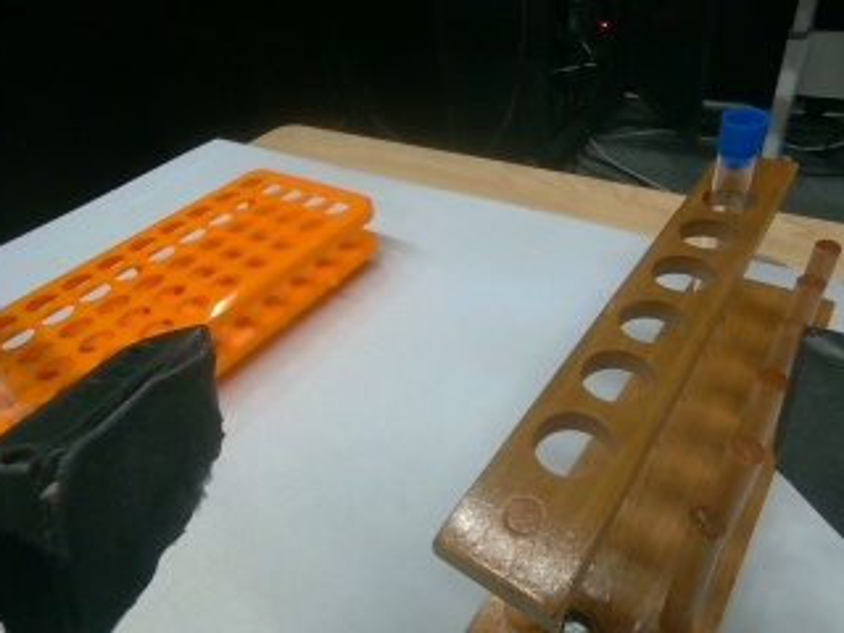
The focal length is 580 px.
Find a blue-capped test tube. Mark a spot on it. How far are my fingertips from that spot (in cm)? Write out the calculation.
Where the fingertips would meet: pixel (482, 348), depth: about 11.2 cm
Blue-capped test tube: pixel (742, 130), depth: about 21.2 cm
Ahead = object depth - fingertip depth = 21.2 - 11.2 = 10.0 cm
Right of the fingertips: about 10.5 cm
Down from the fingertips: about -7.5 cm
Straight-line distance = sqrt(ahead^2 + right^2 + down^2) = sqrt(10.0^2 + 10.5^2 + (-7.5)^2) = 16.3 cm
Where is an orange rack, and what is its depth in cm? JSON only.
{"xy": [230, 267], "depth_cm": 33.0}
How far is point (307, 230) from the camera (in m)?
0.366
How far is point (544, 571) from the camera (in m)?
0.135
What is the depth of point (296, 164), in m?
0.554
